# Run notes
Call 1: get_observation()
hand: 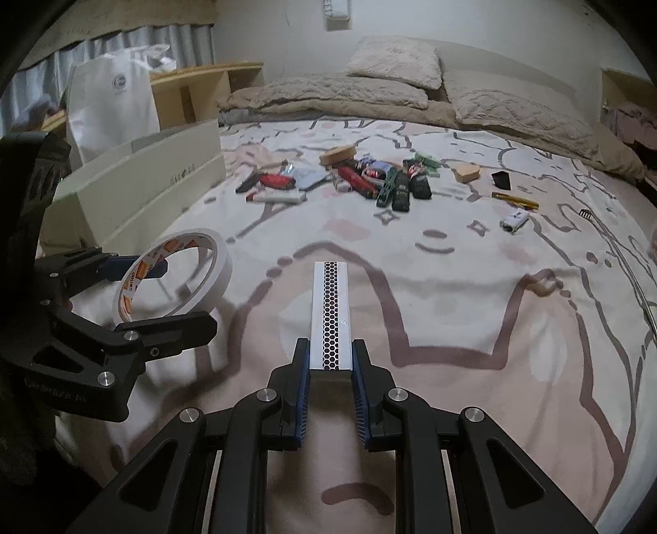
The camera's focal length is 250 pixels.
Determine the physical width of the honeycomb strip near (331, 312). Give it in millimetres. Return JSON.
{"result_mm": 19}
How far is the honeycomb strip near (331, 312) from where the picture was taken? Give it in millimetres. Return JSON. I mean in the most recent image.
{"result_mm": 125}
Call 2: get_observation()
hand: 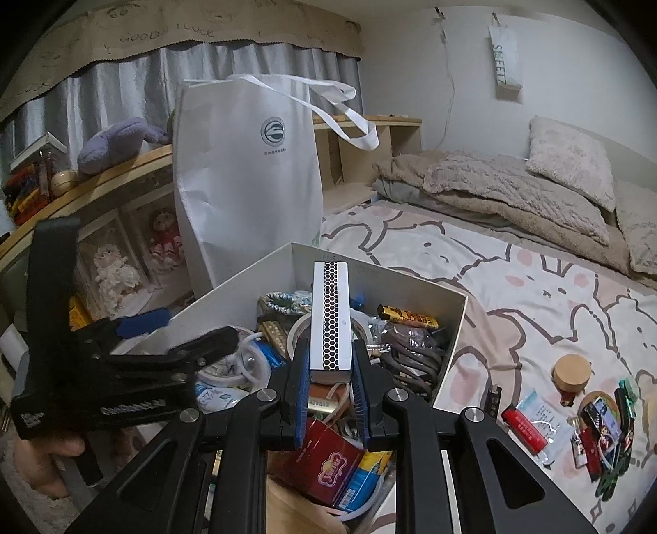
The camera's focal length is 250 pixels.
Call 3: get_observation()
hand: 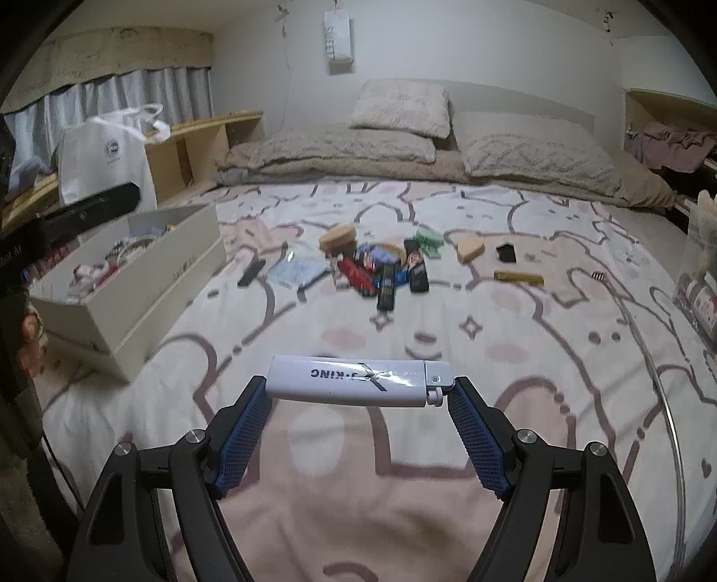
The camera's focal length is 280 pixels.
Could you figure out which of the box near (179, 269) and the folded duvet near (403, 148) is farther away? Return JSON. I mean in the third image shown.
{"result": "folded duvet"}
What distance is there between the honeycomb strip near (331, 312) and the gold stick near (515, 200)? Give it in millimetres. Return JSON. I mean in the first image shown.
{"result_mm": 339}
